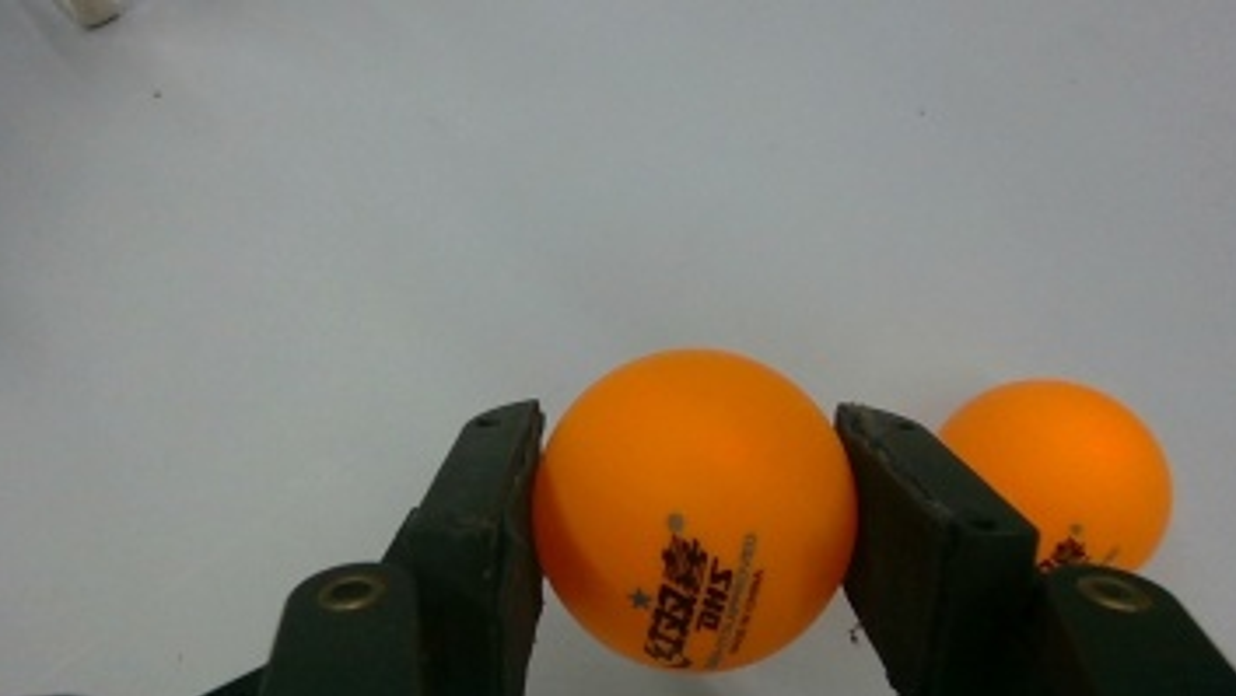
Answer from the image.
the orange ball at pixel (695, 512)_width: 3.3 cm
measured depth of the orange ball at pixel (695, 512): 6.6 cm
